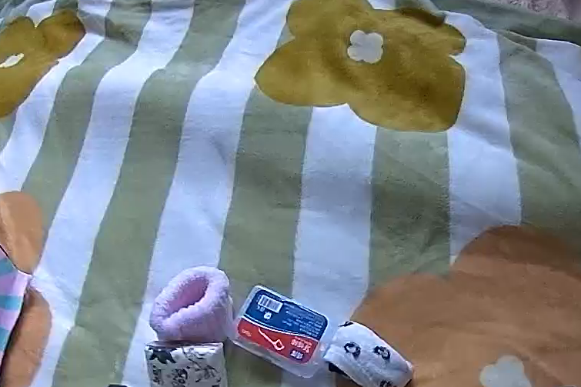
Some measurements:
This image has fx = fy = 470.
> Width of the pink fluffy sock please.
About 6.6 centimetres
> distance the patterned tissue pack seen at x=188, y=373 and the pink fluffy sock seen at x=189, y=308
About 5.1 centimetres
